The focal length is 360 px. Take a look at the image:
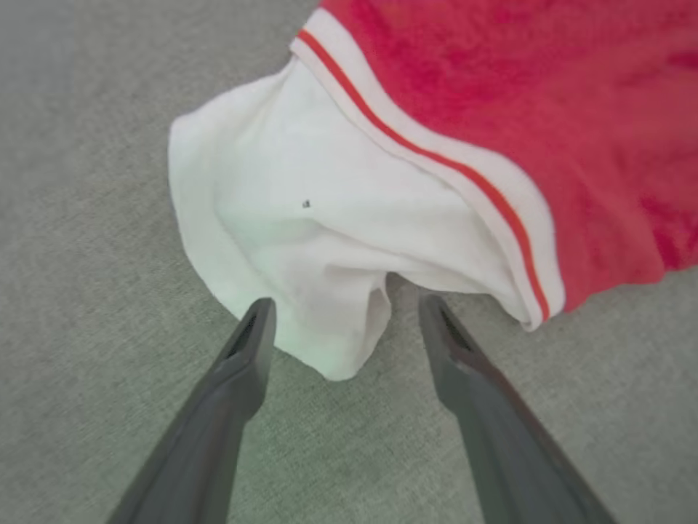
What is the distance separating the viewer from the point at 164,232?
0.15 meters

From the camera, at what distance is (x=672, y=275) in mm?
137

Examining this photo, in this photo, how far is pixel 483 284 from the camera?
12.1 cm

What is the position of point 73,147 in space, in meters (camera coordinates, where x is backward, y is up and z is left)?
(-0.157, 0.051, 0.123)

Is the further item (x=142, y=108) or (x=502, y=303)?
(x=142, y=108)

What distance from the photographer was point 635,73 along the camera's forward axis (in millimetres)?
140

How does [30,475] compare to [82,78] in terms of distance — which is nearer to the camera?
[30,475]

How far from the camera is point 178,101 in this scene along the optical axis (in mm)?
157

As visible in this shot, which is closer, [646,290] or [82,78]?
[646,290]

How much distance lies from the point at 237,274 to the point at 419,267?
0.06 metres

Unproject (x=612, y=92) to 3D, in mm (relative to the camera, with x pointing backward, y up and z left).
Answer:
(-138, 68, -105)

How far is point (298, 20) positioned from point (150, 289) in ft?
0.44

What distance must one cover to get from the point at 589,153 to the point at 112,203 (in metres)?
0.19

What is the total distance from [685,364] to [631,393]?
1.00 inches

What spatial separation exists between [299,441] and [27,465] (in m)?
0.11

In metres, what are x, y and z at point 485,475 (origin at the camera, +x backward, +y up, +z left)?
(-0.067, -0.039, -0.025)

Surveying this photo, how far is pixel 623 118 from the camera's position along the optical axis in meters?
0.14

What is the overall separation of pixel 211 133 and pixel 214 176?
0.01 metres

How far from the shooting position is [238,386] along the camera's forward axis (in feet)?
0.25

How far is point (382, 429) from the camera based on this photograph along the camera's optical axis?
13.2 centimetres

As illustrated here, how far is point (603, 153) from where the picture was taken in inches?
5.13
